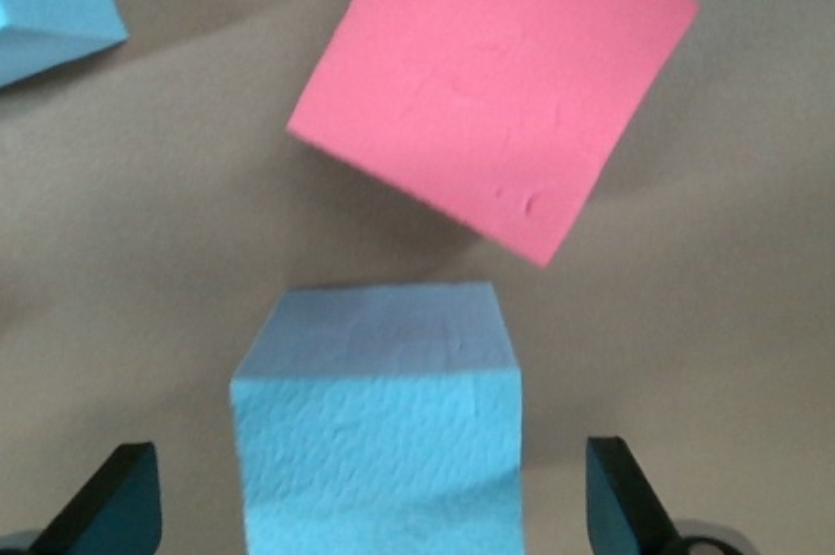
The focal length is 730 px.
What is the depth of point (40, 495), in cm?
21.4
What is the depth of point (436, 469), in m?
0.151
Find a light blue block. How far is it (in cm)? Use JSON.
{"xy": [376, 396], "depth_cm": 14.9}
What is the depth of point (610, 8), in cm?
13.7
